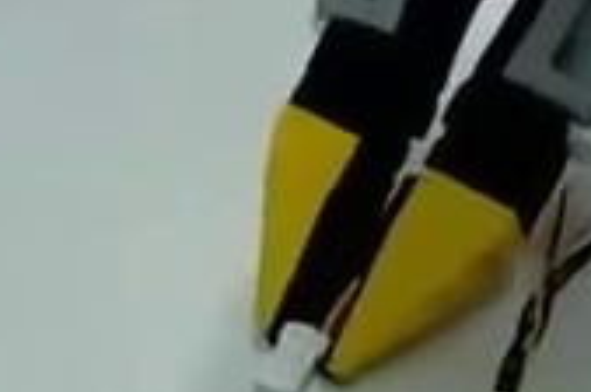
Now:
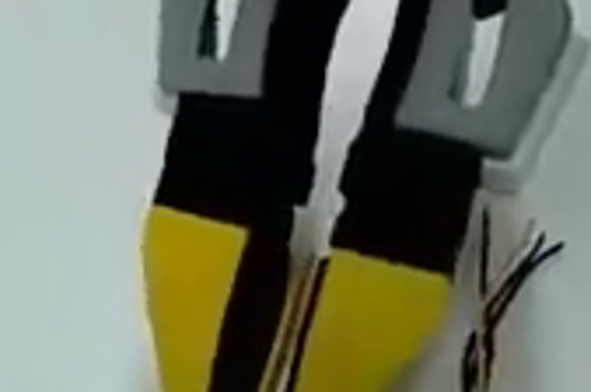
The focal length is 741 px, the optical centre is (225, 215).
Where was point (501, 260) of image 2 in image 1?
[571, 236]
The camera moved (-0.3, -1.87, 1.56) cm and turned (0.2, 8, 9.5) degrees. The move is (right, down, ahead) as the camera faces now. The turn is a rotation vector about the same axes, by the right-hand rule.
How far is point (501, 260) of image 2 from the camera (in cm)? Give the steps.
In image 1: (571, 236)
Lens distortion: too large to triangulate
Depth ≈ 18.3 cm
